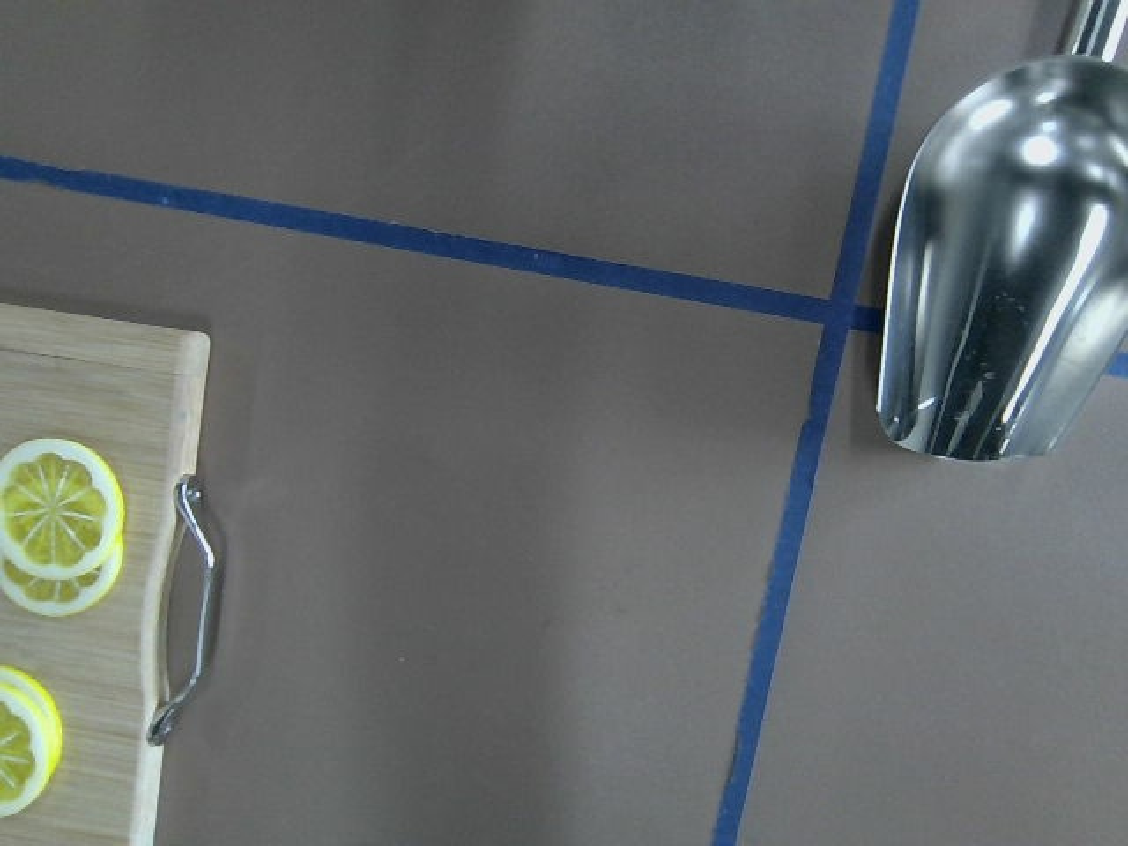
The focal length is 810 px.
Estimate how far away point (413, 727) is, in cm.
35.6
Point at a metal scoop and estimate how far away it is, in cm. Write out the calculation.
Position in the image: (996, 265)
Endpoints: (994, 458), (1027, 61)
Size in the image = sqrt((1027 - 994)^2 + (458 - 61)^2) = 398 px
Real size: about 14.5 cm
Depth = focal length * real size / size in the image = 810 * 14.5 / 398 = 29.5 cm
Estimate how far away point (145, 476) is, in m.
0.34
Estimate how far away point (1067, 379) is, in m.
0.31
